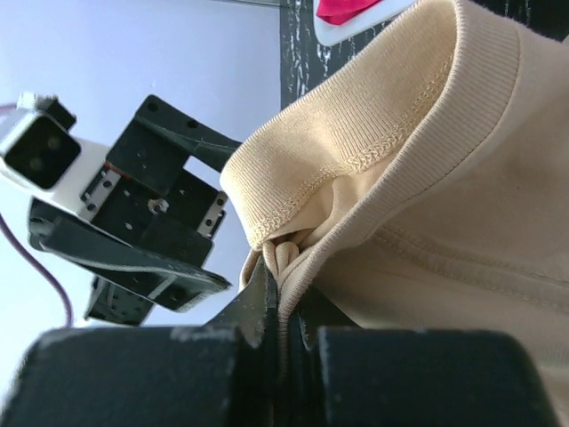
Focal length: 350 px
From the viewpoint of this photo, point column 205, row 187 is 288 millimeters away.
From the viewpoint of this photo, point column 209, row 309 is 840 millimeters away.
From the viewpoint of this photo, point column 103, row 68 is 690 millimeters away.
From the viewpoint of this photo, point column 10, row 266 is 704 millimeters away.
